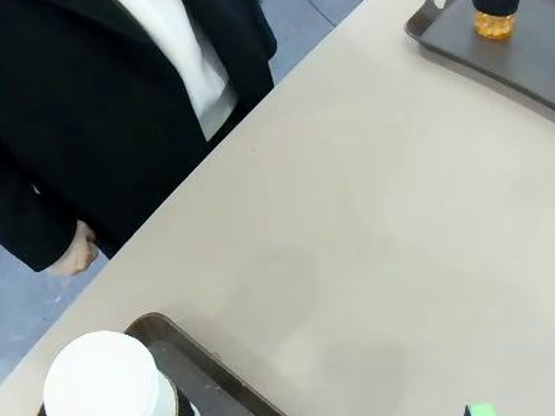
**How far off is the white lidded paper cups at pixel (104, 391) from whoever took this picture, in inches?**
Approximately 13.3 in.

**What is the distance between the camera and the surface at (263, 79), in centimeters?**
Approximately 72.3 cm.

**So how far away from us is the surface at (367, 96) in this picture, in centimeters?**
Approximately 65.4 cm.

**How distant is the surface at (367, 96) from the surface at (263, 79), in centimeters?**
Approximately 15.7 cm.

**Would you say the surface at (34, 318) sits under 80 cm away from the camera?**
No.

